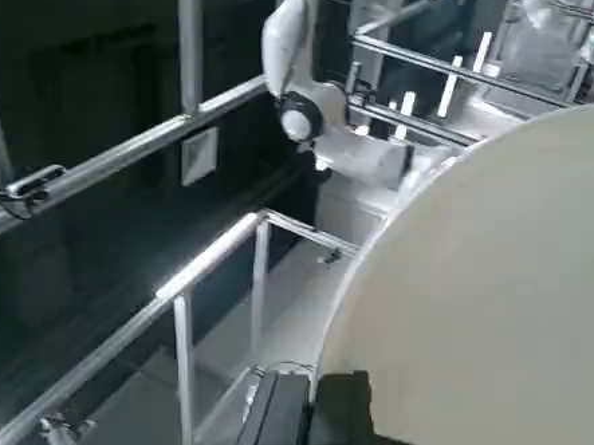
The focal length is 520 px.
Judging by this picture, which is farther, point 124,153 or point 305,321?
point 305,321

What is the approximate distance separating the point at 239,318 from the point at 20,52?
3.496m

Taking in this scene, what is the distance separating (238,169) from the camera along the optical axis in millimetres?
5722

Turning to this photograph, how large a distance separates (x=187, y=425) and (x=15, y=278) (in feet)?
5.605

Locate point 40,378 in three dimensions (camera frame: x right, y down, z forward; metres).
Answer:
(-1.846, 1.137, 3.908)

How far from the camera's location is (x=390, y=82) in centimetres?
664.5

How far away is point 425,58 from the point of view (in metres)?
2.426

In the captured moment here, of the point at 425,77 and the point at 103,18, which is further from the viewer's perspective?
the point at 425,77

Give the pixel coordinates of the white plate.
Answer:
(558,312)

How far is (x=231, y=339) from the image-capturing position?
547.5 centimetres

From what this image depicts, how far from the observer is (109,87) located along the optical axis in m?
3.576

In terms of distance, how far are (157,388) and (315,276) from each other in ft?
6.953

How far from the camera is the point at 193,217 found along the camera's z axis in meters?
5.230

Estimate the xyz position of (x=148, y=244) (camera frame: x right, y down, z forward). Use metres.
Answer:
(-1.303, 0.199, 4.732)

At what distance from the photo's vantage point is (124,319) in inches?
178.74

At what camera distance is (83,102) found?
11.247 ft

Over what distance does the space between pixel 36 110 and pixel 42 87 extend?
0.136 metres
